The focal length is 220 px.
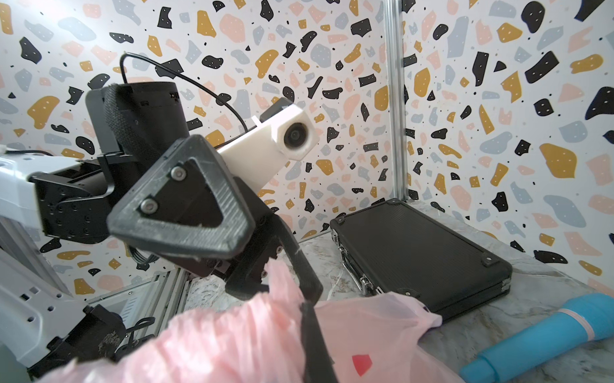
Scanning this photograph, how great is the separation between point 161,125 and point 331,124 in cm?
52.6

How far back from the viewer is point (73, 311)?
0.300 m

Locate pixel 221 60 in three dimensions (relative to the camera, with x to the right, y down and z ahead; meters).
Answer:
(-0.210, -0.301, 0.536)

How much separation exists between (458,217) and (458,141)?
19.1 cm

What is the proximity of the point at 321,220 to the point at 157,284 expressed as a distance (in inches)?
19.56

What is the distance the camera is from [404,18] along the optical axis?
0.579 meters

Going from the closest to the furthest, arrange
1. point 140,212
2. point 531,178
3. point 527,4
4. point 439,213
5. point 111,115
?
1. point 140,212
2. point 111,115
3. point 527,4
4. point 531,178
5. point 439,213

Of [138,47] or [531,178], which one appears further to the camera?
[138,47]

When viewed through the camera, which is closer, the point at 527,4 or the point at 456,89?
the point at 527,4

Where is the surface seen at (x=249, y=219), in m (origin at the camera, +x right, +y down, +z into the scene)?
(-0.025, 0.011, 0.095)

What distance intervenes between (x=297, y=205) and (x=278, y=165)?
51.9 centimetres

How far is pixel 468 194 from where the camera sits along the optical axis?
556 mm

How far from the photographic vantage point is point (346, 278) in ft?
1.605

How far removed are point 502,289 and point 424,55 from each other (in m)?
0.500

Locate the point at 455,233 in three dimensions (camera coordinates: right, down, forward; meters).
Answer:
(0.293, 0.077, 0.453)

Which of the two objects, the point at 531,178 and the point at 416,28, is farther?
the point at 416,28

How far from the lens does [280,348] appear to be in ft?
0.221

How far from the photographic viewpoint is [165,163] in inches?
4.84

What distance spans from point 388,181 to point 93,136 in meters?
0.818

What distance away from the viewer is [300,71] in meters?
0.593

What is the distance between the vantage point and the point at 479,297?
361 mm

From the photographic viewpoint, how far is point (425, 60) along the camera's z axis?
0.560 m

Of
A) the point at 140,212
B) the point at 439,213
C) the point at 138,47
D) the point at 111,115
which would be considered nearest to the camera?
the point at 140,212
